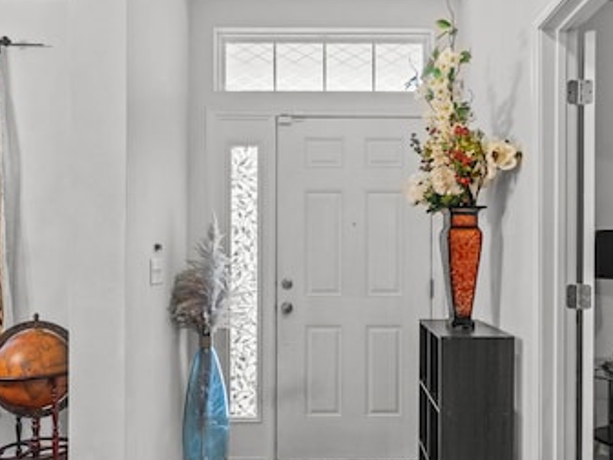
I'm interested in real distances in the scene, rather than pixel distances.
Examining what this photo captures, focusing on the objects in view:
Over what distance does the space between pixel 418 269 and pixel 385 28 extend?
150cm

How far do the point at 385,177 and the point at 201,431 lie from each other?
1863 millimetres

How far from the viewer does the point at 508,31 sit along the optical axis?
9.36 feet

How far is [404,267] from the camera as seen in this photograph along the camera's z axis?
3.85 metres

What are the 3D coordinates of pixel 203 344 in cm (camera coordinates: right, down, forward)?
(-59, 66, 359)

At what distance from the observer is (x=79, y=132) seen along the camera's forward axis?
109 inches

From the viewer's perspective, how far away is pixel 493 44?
10.2 ft

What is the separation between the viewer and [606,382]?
367cm

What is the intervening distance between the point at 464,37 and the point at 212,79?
1.55 metres

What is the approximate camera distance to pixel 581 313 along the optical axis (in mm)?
2310

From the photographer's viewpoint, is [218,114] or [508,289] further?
[218,114]

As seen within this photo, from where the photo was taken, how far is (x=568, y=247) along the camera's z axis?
7.56ft

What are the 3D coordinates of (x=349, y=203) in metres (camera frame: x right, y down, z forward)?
(0.27, -0.16, 3.89)

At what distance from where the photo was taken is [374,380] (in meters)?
3.81

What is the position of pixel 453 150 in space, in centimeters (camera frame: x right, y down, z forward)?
(64, -34, 270)

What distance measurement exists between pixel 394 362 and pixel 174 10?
7.90 feet

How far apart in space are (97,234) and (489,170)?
1.70 metres

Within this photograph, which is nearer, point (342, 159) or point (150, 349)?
point (150, 349)

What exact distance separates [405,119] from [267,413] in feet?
6.57

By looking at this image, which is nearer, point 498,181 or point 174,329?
point 498,181

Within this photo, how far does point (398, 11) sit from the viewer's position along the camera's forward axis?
3.96 meters
